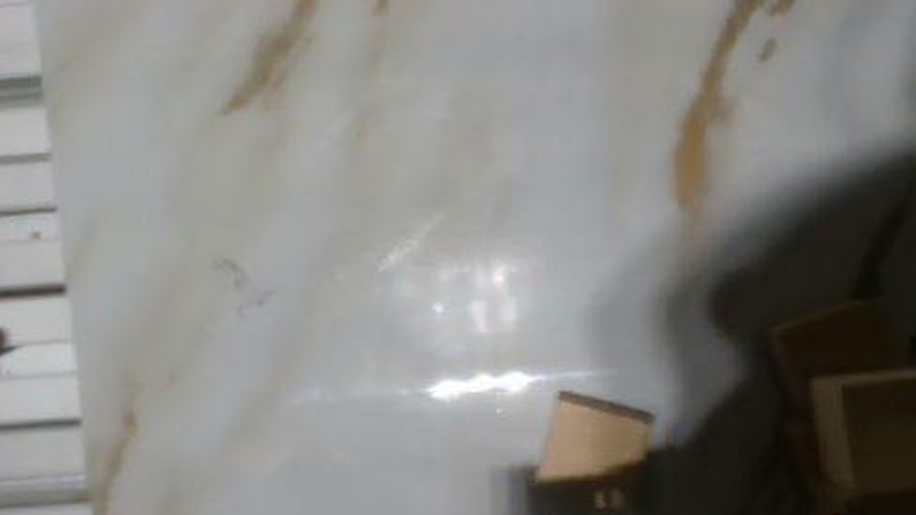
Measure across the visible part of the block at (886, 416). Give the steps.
Real size ≈ 3.2 cm
Edges: (882, 371), (894, 491)
Size in pixels = √((894 − 882)² + (491 − 371)²) = 121 px
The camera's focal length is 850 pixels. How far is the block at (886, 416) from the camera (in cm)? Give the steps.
Depth = focal length × real size / size in pixels = 850 × 3.2 / 121 = 22.5 cm
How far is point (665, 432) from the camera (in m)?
0.289
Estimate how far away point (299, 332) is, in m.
0.294
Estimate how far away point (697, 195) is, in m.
0.288
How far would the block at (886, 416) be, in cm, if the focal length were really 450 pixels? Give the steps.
Depth = focal length × real size / size in pixels = 450 × 3.2 / 121 = 11.9 cm
